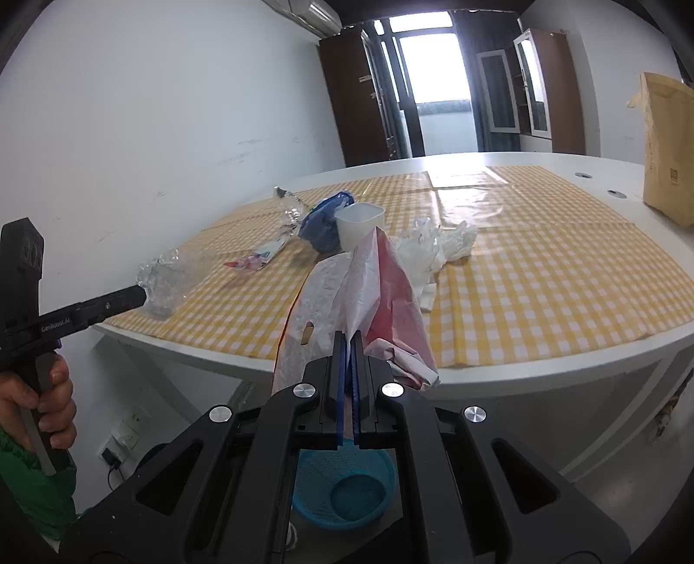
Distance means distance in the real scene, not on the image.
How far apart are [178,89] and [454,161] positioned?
1163 mm

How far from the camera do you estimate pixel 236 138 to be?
1.096 metres

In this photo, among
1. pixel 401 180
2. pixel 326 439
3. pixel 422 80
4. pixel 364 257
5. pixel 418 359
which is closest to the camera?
pixel 326 439

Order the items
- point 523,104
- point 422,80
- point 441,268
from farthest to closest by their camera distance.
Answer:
point 422,80, point 523,104, point 441,268

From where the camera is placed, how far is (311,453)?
0.608 meters

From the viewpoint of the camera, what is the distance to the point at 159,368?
1.902 ft

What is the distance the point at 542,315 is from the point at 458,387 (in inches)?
4.49

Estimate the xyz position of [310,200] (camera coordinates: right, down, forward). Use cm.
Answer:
(-10.4, -23.3, 79.8)

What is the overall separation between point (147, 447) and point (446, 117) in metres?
4.225

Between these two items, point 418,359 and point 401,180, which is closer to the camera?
point 418,359

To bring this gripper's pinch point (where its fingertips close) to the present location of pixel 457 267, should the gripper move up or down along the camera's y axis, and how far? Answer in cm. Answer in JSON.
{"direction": "up", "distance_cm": 4.7}

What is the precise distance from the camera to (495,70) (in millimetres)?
2068

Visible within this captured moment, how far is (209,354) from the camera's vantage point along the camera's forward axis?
0.266 m

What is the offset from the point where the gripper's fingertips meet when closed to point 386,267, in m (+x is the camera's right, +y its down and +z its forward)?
(0.022, -0.041, 0.016)

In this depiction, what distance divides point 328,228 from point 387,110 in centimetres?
277.2

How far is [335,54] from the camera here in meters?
1.894

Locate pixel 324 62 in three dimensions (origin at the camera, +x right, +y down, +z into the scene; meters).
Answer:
(-0.195, -2.059, 1.972)

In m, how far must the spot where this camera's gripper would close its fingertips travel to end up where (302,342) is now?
0.023

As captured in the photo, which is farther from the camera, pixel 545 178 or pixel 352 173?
pixel 352 173

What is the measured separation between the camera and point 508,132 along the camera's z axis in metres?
2.444

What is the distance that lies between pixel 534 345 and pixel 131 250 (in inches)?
38.09

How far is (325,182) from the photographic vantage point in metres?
1.014

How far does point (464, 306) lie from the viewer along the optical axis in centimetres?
24.4

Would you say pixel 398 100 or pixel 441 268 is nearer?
pixel 441 268

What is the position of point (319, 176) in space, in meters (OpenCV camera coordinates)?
(-0.115, -0.468, 1.196)

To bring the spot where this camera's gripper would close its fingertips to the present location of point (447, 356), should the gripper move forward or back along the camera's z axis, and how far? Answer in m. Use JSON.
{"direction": "forward", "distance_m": 0.069}

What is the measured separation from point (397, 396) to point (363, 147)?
2.651m
